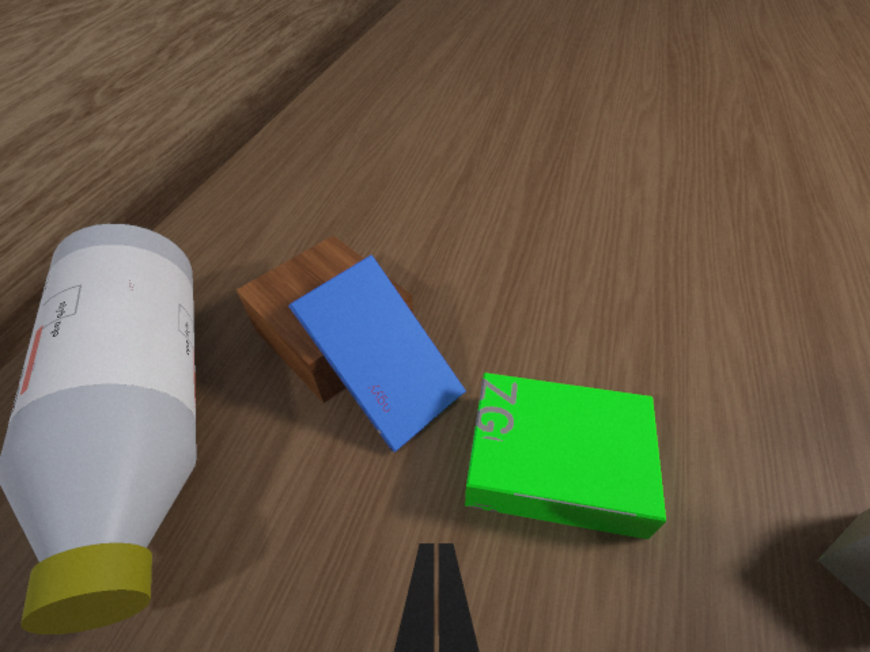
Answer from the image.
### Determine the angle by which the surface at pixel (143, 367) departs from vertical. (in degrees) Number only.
44

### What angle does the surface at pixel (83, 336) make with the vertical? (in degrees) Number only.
83

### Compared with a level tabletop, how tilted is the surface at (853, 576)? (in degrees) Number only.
90

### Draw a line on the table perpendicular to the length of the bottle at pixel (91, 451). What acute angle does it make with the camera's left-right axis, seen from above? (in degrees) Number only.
17

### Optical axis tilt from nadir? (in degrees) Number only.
40

